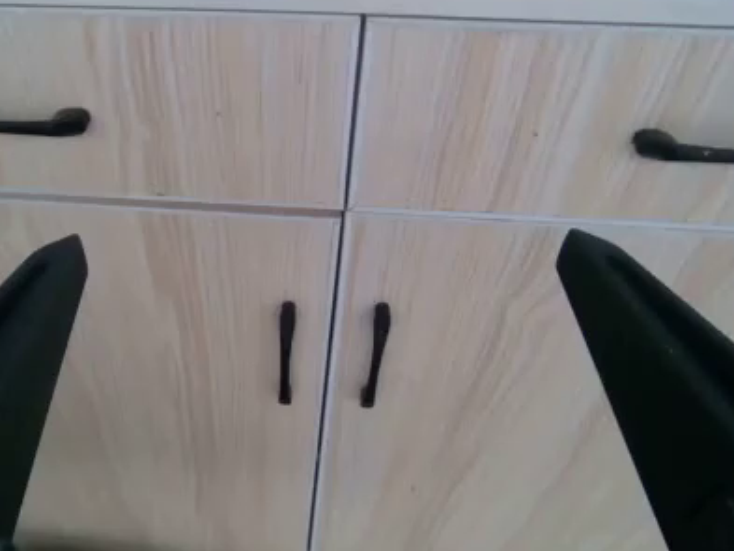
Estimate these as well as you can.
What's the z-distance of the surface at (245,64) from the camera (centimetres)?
Around 33.9cm.

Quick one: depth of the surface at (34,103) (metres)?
Around 0.347m.

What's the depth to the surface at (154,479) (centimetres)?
Around 77.8cm.

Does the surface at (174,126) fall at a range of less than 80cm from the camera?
Yes.

